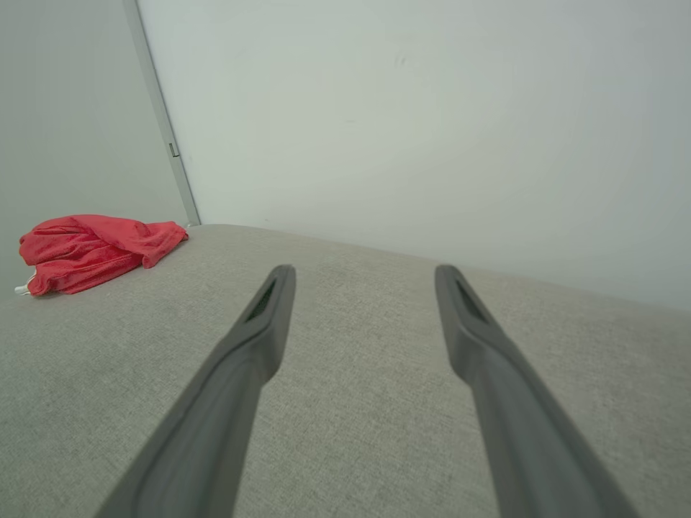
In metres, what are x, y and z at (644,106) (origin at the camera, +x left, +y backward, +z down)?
(-0.373, -0.406, -0.190)

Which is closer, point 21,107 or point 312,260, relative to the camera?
point 312,260

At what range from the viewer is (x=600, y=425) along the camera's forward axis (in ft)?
0.70

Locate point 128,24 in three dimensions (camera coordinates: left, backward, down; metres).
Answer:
(0.514, -0.819, -0.555)

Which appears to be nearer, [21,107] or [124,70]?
[21,107]

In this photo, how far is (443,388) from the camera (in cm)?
25.6

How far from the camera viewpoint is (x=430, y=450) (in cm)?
21.5

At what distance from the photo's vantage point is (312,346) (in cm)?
31.0

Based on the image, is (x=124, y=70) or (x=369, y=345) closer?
(x=369, y=345)

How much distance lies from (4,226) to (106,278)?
470 mm

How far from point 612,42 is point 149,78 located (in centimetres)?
96.6

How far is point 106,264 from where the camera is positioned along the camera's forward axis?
0.48 metres

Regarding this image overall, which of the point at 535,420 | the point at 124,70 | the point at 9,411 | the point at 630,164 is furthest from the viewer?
the point at 124,70

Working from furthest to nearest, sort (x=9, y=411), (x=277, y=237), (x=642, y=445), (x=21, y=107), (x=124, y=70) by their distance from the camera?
(x=124, y=70)
(x=21, y=107)
(x=277, y=237)
(x=9, y=411)
(x=642, y=445)

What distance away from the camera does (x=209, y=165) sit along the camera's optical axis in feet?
3.03

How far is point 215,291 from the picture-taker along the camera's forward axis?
41.6cm

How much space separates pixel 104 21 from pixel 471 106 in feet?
2.76

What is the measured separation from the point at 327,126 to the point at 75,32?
60.4 cm

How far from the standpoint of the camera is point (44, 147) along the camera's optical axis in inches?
29.60

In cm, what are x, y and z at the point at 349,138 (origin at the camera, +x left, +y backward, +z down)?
(-0.8, -65.7, -22.7)

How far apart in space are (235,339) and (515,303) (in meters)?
0.33

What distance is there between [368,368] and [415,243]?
42.0 cm

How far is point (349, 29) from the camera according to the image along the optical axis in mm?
576
